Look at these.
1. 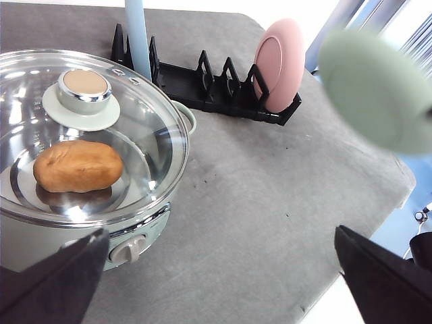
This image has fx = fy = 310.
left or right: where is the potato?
Left
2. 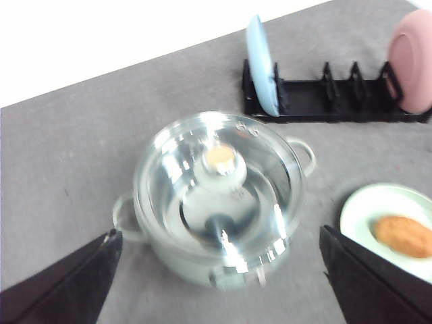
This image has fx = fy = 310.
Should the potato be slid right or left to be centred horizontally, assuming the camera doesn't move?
Left
